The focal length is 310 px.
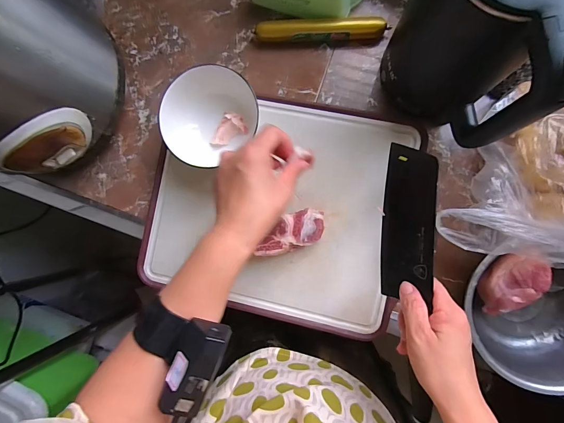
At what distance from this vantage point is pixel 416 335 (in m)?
0.279

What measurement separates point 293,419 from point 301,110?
1.220 feet

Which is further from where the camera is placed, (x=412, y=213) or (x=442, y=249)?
(x=442, y=249)

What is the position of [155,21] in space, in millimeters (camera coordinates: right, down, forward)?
(-192, -288, 471)

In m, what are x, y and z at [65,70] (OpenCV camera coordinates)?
(-0.244, -0.159, 0.351)

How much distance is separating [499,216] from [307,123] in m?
0.255

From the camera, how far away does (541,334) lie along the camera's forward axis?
15.82 inches

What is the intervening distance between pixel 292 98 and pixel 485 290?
14.05 inches

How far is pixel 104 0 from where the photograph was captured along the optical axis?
469mm

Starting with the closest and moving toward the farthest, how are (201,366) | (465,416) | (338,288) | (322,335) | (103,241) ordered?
(201,366) < (465,416) < (338,288) < (322,335) < (103,241)

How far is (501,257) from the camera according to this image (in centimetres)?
36.7

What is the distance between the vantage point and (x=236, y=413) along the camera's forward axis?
1.069 feet

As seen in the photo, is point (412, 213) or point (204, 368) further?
point (412, 213)

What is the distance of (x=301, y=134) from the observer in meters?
0.429

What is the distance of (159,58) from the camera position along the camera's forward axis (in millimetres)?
469

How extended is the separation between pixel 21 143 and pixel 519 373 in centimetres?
63.3

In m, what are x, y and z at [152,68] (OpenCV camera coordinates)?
(-0.197, -0.218, 0.474)

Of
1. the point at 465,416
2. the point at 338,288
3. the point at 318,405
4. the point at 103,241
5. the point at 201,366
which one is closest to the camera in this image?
the point at 201,366

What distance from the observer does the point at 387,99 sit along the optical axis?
1.367 ft

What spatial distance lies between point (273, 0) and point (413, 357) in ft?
1.525

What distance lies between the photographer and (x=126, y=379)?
0.797ft

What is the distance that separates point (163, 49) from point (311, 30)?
0.733 feet

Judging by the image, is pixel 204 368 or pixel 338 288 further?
pixel 338 288
